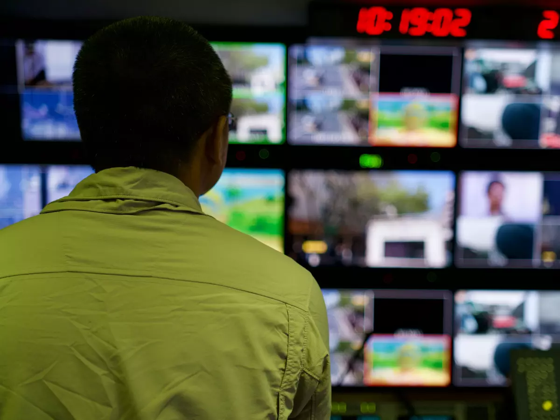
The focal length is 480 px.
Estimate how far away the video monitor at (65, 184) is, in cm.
186.6
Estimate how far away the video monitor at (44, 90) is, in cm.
182.2
